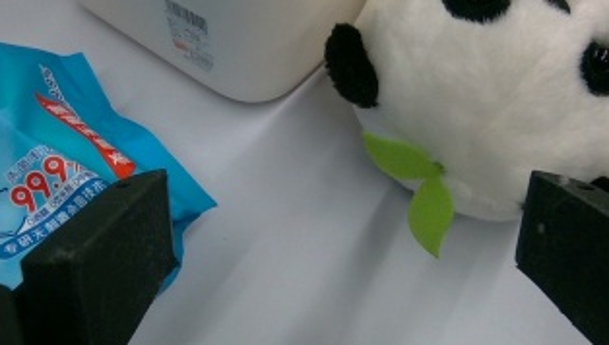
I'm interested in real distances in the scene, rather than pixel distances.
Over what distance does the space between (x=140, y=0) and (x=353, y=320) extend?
0.183 metres

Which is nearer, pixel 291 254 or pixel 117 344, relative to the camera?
pixel 117 344

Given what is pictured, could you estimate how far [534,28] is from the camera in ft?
0.464

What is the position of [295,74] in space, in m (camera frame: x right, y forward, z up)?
(-0.005, 0.229, 0.053)

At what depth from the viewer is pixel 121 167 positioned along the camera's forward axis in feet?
0.509

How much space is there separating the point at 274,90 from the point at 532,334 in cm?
17.4

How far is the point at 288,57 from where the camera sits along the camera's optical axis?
0.209 meters

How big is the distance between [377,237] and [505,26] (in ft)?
0.365

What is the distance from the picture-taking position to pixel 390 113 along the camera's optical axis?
17.1cm

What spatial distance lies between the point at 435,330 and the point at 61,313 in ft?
0.551

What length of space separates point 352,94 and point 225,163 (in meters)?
0.081

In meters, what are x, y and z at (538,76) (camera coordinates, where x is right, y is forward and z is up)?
(0.080, 0.142, 0.033)

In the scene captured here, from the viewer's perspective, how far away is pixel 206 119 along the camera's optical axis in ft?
0.765

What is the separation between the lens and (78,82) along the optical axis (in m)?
0.192

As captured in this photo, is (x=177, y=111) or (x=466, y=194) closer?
(x=466, y=194)

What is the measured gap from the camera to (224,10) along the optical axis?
0.173m

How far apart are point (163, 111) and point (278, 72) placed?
6.9 centimetres

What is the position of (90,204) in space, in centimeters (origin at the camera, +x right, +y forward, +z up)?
(-3.9, 7.7, -0.6)

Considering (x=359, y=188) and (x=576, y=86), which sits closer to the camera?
(x=576, y=86)

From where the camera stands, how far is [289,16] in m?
0.184

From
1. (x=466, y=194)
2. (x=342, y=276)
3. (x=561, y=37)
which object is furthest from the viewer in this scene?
(x=342, y=276)

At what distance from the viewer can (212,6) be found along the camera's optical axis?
0.571ft

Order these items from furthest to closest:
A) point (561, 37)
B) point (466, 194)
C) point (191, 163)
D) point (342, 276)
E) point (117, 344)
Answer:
1. point (191, 163)
2. point (342, 276)
3. point (466, 194)
4. point (561, 37)
5. point (117, 344)
